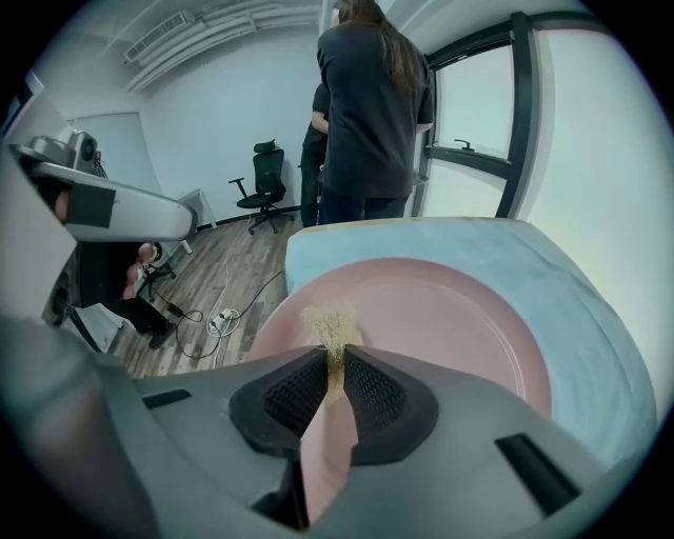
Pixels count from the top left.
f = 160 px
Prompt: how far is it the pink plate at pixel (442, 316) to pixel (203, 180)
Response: ~303.3 centimeters

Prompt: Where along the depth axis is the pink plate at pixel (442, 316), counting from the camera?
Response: Estimated at 14.7 centimeters.

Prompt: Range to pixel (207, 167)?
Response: Maybe 170.8 centimeters.

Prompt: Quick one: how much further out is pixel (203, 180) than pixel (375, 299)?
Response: Pixel (203, 180) sits 163.7 centimeters further back.

